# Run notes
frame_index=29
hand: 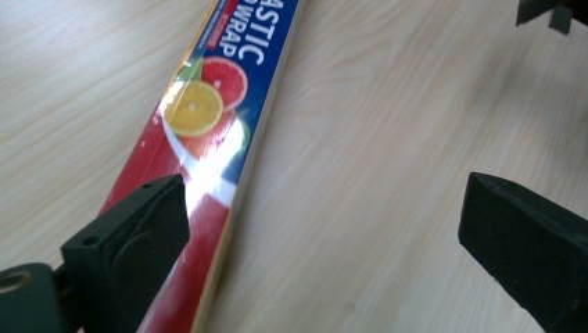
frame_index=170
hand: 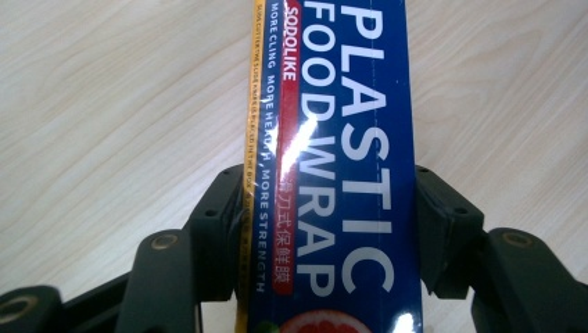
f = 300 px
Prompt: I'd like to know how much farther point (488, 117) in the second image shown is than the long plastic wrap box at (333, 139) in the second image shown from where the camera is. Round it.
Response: The difference in camera distance, point (488, 117) in the second image shown minus the long plastic wrap box at (333, 139) in the second image shown, is 12 centimetres.

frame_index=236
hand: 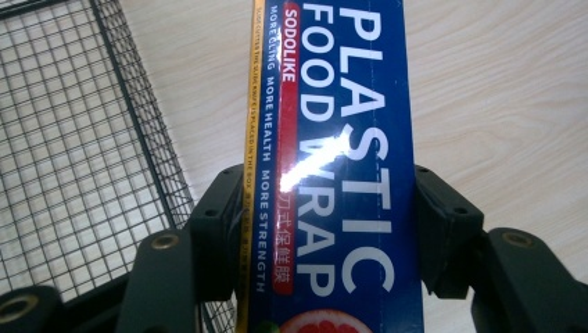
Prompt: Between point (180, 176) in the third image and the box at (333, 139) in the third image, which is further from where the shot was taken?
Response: Between point (180, 176) in the third image and the box at (333, 139) in the third image, the one that lies farther from the camera is point (180, 176) in the third image.

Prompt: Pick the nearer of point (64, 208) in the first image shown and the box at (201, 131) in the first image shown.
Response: Between point (64, 208) in the first image shown and the box at (201, 131) in the first image shown, the one that comes first in depth is the box at (201, 131) in the first image shown.

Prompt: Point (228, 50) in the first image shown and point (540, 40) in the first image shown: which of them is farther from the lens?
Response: Measured from the camera, the farther of point (228, 50) in the first image shown and point (540, 40) in the first image shown is point (540, 40) in the first image shown.

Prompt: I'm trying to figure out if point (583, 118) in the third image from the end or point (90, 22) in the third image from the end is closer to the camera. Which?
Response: Between point (583, 118) in the third image from the end and point (90, 22) in the third image from the end, the one closer to the camera is point (90, 22) in the third image from the end.

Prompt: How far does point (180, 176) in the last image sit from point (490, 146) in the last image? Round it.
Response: Point (490, 146) in the last image and point (180, 176) in the last image are 27 centimetres apart.

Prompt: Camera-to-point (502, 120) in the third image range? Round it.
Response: Point (502, 120) in the third image has a depth from the camera of 27 centimetres.

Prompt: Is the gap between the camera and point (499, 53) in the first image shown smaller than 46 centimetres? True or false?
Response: True

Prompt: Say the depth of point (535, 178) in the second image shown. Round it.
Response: The estimated depth of point (535, 178) in the second image shown from the camera is 20 centimetres.

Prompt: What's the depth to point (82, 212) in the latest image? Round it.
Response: The depth of point (82, 212) in the latest image is 23 centimetres.

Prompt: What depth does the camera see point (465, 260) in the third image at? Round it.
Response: The depth at point (465, 260) in the third image is 7 centimetres.

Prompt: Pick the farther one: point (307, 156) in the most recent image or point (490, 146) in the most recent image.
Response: Of point (307, 156) in the most recent image and point (490, 146) in the most recent image, the one sitting further away is point (490, 146) in the most recent image.

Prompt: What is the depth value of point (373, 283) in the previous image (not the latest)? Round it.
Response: Point (373, 283) in the previous image (not the latest) has a depth from the camera of 8 centimetres.

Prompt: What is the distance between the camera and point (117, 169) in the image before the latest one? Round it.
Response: Point (117, 169) in the image before the latest one sits 18 centimetres from the camera.

